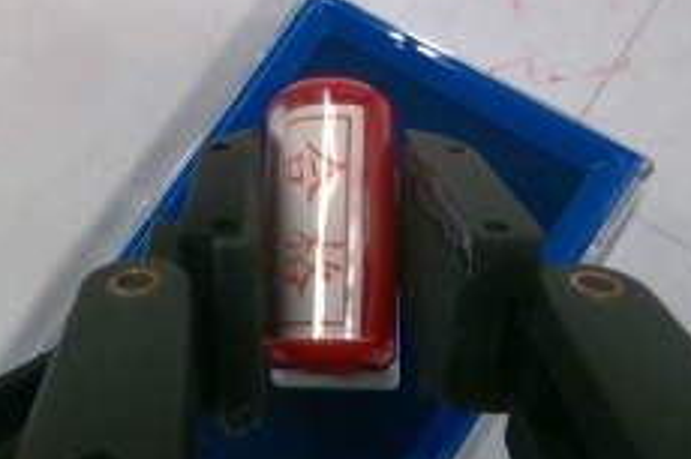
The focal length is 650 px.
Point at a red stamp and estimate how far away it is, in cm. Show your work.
Location: (331, 226)
Endpoints: (328, 79), (328, 385)
Size in pixels = 385 - 79 = 306 px
Actual size ≈ 5.1 cm
Distance from the camera = focal length × actual size / size in pixels = 650 × 5.1 / 306 = 10.8 cm
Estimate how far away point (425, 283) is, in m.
0.097
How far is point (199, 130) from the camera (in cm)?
16.9
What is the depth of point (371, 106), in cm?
10.8
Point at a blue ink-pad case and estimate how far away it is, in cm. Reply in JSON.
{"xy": [533, 175], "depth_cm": 13.8}
